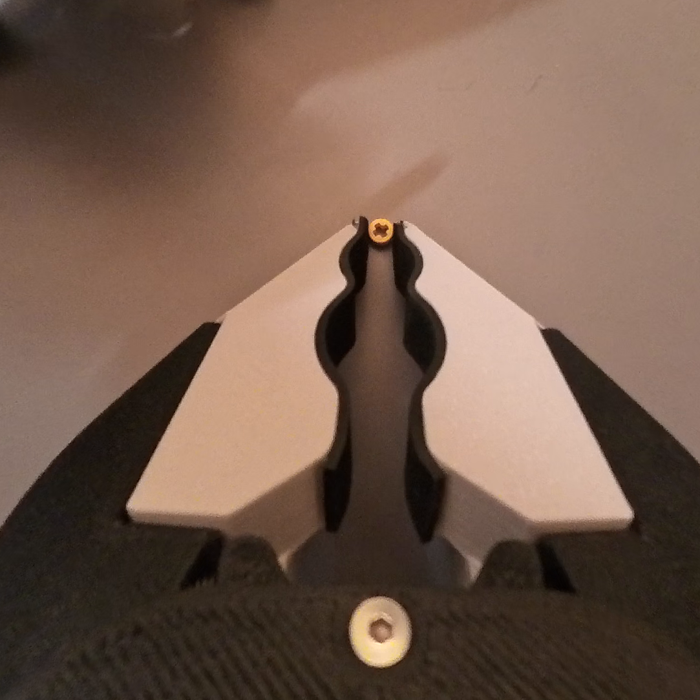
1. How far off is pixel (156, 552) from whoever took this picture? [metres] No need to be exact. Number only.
0.07
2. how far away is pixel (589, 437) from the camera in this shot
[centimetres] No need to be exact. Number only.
7
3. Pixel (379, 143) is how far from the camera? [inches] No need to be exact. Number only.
6
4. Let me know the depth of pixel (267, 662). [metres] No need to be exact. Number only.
0.05
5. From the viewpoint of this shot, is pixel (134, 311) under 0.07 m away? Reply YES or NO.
NO
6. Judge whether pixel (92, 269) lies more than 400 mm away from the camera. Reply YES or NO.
NO
